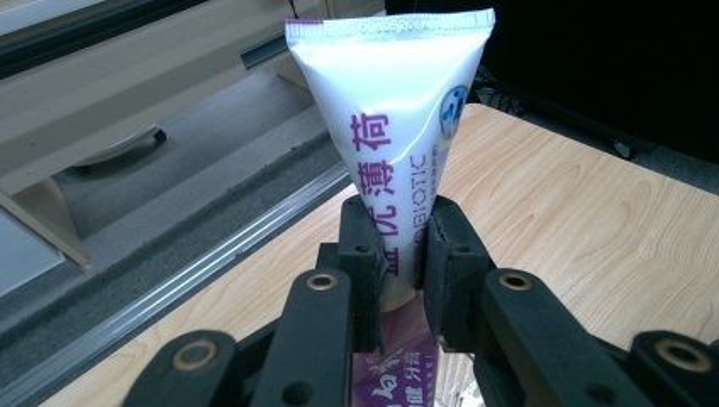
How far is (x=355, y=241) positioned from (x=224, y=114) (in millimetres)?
1902

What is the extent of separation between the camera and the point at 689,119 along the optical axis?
100.6cm

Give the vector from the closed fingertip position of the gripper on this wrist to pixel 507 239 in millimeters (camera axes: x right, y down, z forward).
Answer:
(137, 28, 251)

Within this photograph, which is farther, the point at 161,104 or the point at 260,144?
the point at 260,144

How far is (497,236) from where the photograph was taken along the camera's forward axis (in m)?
0.37

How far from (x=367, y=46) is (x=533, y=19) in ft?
4.39

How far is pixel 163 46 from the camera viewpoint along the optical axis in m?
1.11

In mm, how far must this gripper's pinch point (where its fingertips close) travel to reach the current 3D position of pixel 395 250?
23

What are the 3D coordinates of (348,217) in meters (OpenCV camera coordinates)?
(-0.003, 0.003, 0.091)

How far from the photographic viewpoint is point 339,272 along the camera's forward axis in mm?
74

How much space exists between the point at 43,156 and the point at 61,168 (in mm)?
56

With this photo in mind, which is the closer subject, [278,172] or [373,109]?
[373,109]

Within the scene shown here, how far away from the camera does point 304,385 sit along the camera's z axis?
49mm

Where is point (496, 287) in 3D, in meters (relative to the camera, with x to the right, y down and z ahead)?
(0.026, 0.016, 0.070)

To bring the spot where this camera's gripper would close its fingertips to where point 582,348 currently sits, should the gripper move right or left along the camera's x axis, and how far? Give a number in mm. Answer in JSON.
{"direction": "right", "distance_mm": 23}

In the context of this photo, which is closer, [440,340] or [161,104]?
[440,340]

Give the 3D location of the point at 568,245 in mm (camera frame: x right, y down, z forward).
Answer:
(200, 39, 351)

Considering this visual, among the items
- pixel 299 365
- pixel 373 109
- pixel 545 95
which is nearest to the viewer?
pixel 299 365

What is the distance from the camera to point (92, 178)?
1.60m

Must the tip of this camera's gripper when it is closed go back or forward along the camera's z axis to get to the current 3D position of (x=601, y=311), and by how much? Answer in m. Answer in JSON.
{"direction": "forward", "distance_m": 0.191}

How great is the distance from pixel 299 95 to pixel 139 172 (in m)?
0.80

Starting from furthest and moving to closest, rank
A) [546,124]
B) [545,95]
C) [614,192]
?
[546,124]
[545,95]
[614,192]

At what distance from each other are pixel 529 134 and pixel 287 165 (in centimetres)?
113.6

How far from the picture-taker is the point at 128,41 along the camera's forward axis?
40.88 inches

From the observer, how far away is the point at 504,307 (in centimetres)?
6.4

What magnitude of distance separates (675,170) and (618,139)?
230 millimetres

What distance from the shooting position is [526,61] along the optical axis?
1.28 m
